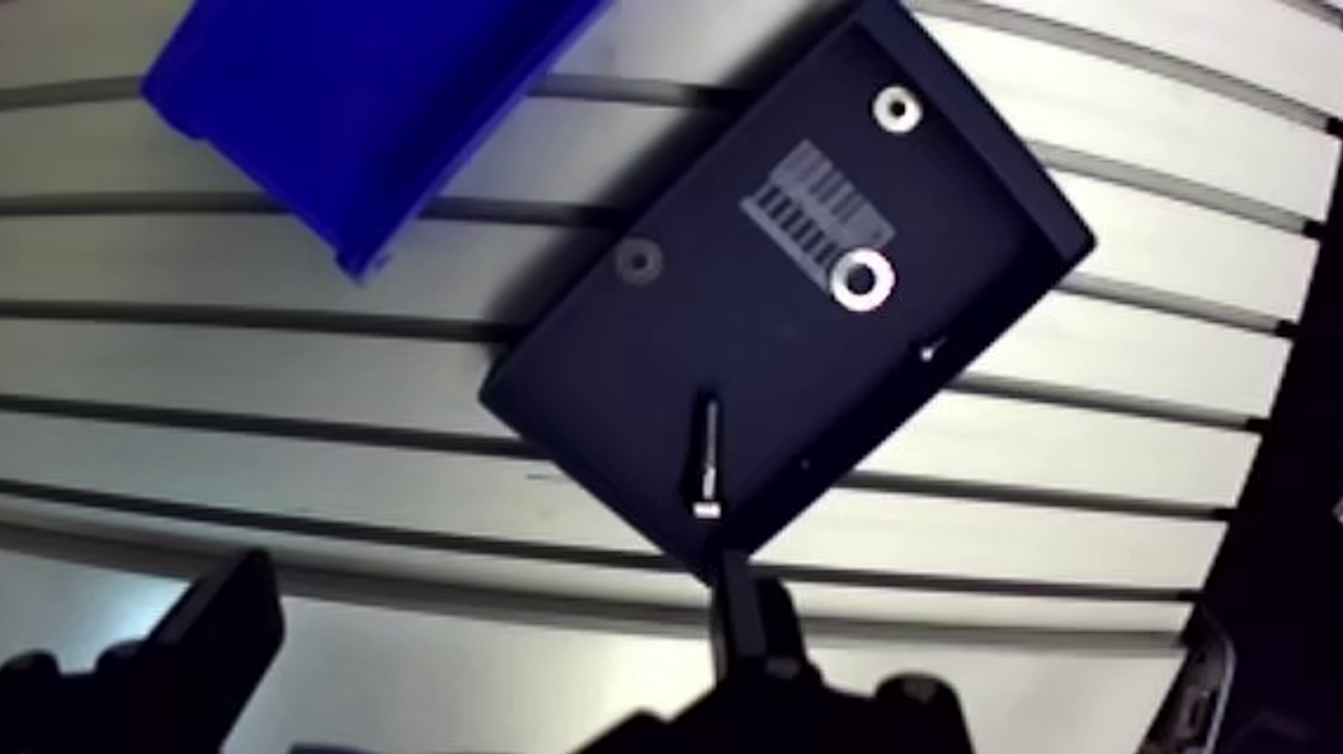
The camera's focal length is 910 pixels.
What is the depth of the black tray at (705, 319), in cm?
34.5
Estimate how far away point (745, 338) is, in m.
0.347
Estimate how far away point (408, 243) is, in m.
0.336
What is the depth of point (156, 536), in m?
0.398
